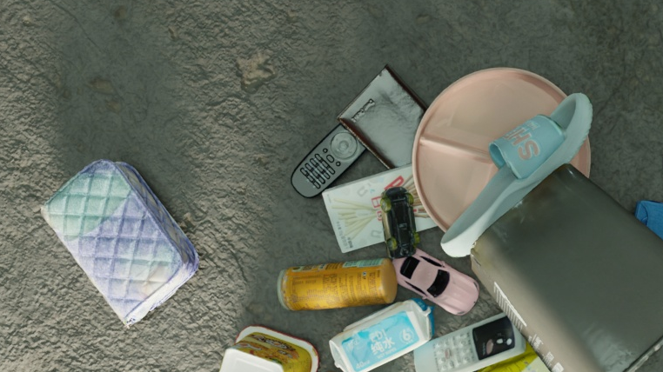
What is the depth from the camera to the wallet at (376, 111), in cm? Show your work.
Edges: (348, 105), (410, 164)
Real size across the line of sight ≈ 11.1 cm
Size in pixels = √((410 − 348)² + (164 − 105)²) = 86 px
Focal length ≈ 800 px
Distance = focal length × real size ÷ size in pixels = 800 × 11.1 ÷ 86 = 103.3 cm
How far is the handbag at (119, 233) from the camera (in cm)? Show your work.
Edges: (75, 175), (168, 298)
Real size across the line of sight ≈ 20.3 cm
Size in pixels = √((168 − 75)² + (298 − 175)²) = 154 px
Distance = focal length × real size ÷ size in pixels = 800 × 20.3 ÷ 154 = 105.5 cm
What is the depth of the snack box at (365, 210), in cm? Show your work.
Edges: (331, 223), (418, 196)
Real size across the line of sight ≈ 11.9 cm
Size in pixels = √((418 − 331)² + (223 − 196)²) = 91 px
Distance = focal length × real size ÷ size in pixels = 800 × 11.9 ÷ 91 = 104.6 cm
